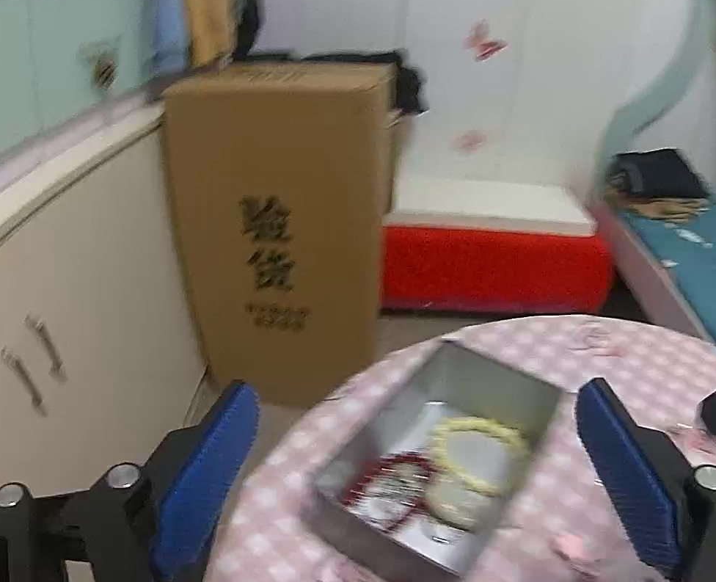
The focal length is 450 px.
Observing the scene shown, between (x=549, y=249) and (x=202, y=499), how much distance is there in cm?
136.4

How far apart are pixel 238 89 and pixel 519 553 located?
801mm

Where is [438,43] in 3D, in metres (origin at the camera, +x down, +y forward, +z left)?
(-0.800, 1.300, -0.241)

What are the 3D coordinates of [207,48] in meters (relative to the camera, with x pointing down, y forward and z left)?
(-0.533, 0.881, 0.358)

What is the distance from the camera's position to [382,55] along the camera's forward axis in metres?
1.103

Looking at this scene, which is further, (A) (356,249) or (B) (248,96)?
(A) (356,249)

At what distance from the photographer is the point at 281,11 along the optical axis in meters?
1.215

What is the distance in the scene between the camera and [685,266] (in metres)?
1.025

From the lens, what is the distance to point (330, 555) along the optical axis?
0.242m

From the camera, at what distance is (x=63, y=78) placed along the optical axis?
61.0 centimetres

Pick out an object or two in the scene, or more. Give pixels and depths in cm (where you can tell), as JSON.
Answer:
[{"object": "yellow bead bracelet", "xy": [479, 453]}, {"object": "red bead bracelet", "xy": [393, 488]}, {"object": "cardboard box", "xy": [279, 227], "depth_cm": 91.8}, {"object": "open grey metal tin", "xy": [455, 374], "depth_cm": 31.4}]

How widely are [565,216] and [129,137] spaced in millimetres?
1242

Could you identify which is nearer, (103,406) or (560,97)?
(103,406)

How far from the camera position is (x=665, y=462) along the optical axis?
2.78 inches

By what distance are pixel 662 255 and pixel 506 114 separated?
0.709 metres

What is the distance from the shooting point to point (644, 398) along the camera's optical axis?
330mm

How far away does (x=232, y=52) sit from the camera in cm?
113.0

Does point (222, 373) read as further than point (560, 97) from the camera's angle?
No
